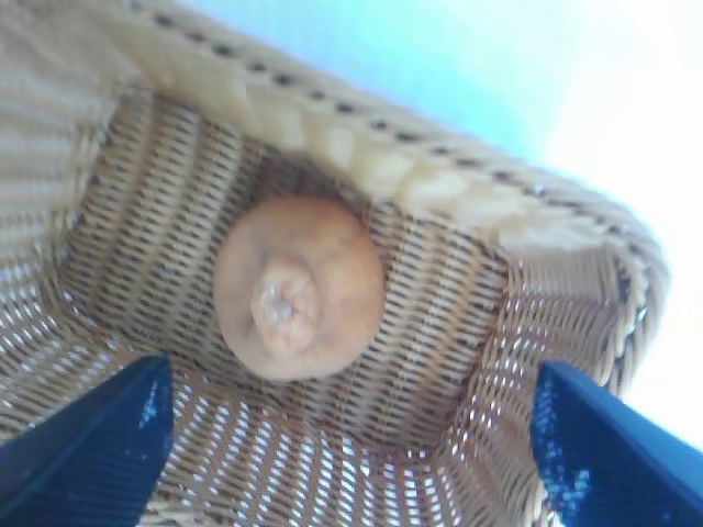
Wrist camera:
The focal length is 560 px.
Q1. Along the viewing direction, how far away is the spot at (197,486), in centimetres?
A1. 24.3 cm

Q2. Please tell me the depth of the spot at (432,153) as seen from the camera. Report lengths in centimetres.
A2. 19.9 cm

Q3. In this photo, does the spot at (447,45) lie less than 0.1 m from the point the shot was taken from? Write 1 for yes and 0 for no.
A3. 0

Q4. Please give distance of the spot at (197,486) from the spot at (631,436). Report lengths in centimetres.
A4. 20.3 cm

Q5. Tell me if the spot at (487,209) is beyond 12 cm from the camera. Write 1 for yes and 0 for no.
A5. 1

